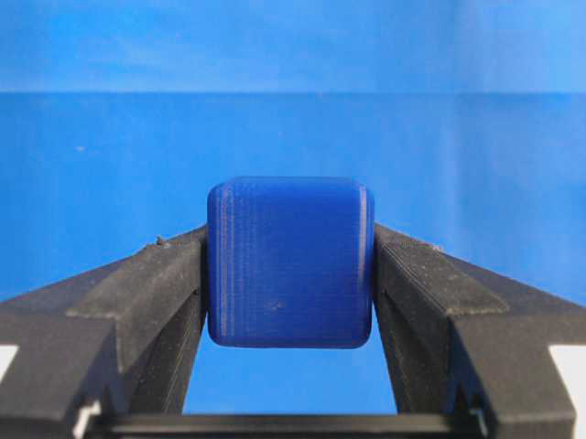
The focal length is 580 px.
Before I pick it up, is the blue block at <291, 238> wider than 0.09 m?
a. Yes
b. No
b
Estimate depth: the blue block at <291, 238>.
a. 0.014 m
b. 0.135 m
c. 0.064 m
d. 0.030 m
b
